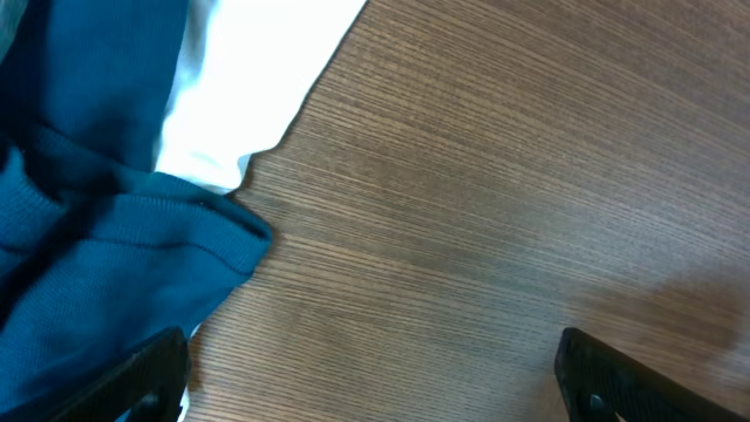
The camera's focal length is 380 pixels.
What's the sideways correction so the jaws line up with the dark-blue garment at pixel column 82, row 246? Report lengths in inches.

Left: 4.2 in.

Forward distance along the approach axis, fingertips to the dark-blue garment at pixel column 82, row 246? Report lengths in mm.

Roughly 46 mm.

